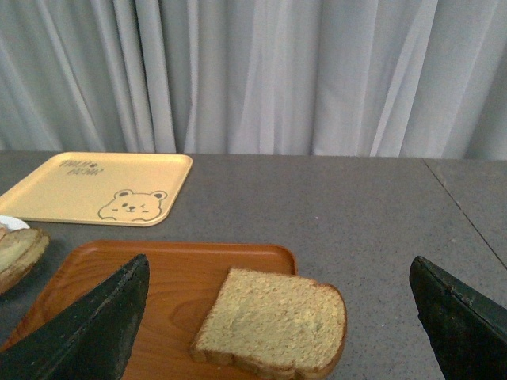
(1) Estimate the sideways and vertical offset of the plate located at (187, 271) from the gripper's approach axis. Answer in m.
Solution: Left by 0.098 m, then down by 0.232 m
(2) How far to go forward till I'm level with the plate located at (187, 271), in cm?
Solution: 23.8 cm
